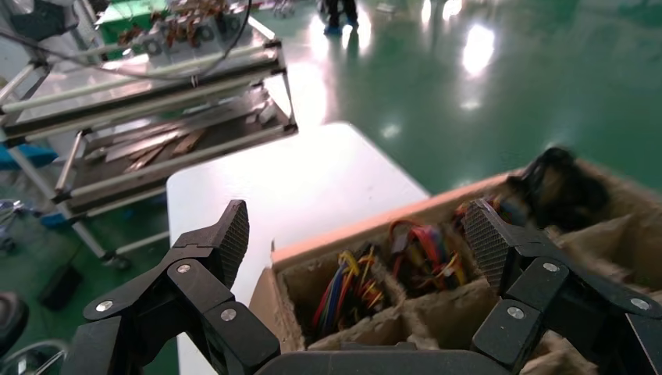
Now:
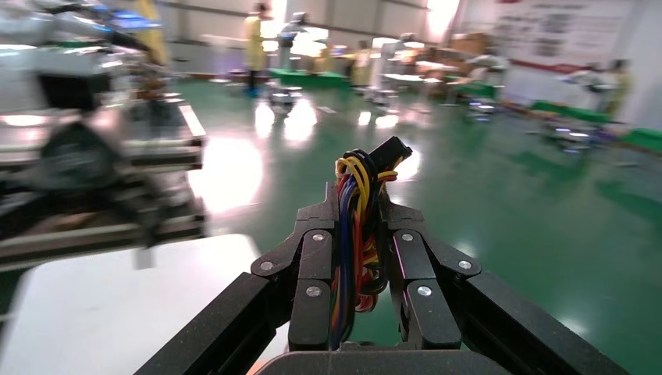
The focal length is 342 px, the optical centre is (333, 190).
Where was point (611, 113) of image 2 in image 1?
out of view
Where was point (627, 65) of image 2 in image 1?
out of view
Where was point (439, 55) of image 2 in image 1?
out of view
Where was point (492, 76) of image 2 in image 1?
out of view
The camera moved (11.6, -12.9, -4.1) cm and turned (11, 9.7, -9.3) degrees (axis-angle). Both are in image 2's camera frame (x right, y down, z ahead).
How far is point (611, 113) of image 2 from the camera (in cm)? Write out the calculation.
Match in image 1: out of view, so can't triangulate
Estimated depth ≈ 502.8 cm
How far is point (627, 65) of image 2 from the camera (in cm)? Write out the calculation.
Match in image 1: out of view, so can't triangulate
Estimated depth ≈ 484.0 cm
